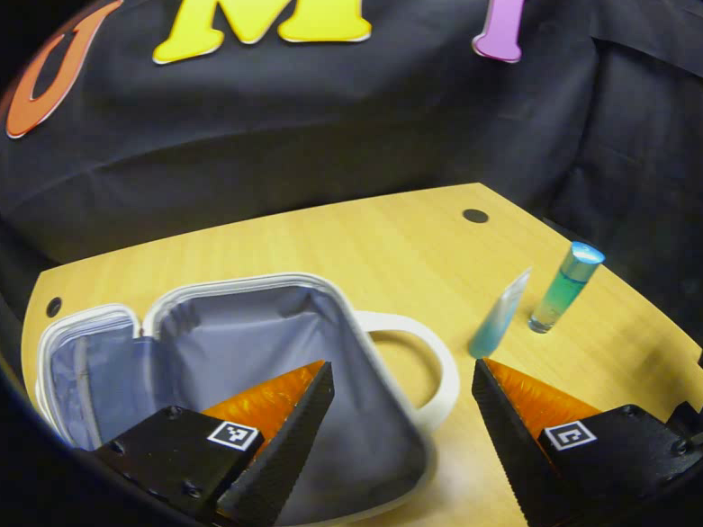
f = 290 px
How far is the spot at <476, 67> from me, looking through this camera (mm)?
395 mm
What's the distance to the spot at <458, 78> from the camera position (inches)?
16.1 in
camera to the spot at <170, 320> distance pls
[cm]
26.3 cm
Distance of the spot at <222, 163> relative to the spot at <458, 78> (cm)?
46.2 cm
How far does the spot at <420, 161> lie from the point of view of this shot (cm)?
53.9 cm
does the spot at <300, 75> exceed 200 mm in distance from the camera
yes
